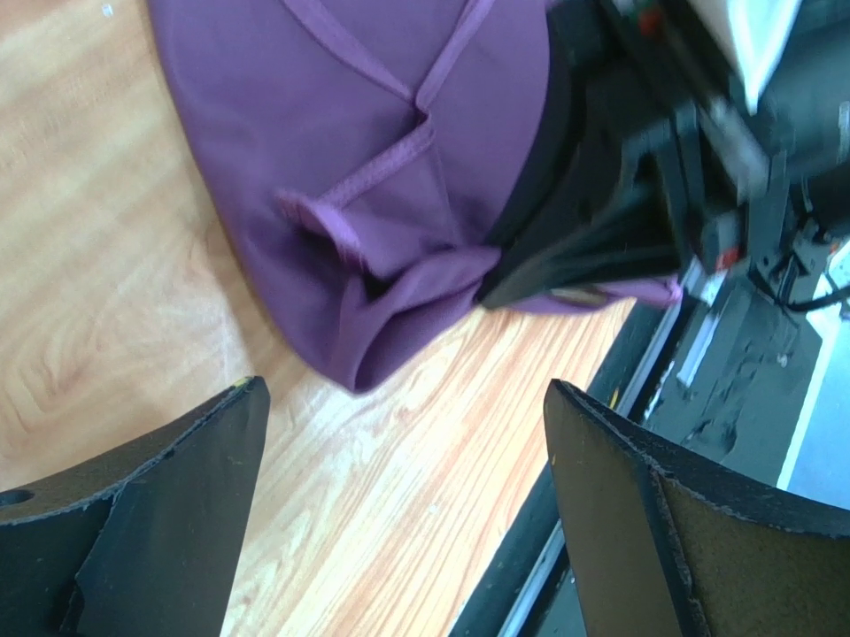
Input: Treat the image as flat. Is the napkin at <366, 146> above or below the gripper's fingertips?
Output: above
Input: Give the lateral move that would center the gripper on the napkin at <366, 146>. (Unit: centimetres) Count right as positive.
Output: -1.8
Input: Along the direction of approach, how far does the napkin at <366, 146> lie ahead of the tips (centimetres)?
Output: 12.9
